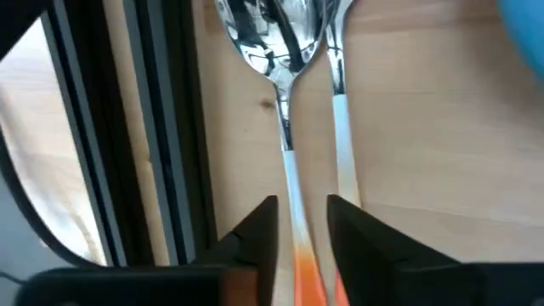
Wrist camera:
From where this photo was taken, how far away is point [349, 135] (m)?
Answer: 0.116 m
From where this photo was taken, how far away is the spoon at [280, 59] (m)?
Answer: 0.117 m
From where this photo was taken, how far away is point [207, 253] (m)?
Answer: 0.063 m
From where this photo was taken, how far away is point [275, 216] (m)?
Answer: 0.090 m
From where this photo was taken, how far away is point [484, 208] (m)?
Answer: 0.105 m
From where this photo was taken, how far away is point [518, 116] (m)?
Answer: 0.093 m
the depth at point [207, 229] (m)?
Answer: 0.155 m
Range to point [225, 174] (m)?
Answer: 0.148 m
